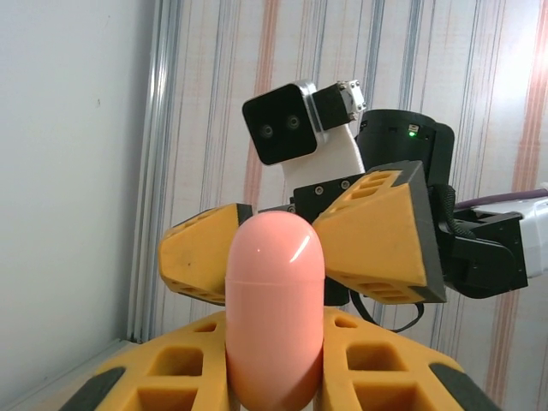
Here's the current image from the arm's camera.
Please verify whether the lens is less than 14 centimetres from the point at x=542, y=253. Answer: no
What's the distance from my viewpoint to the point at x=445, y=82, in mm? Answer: 650 millimetres
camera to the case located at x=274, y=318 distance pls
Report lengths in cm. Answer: 6.2 centimetres
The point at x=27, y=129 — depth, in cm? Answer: 55.8 centimetres
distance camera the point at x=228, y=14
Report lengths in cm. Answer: 75.9 centimetres
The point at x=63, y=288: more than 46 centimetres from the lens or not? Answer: yes
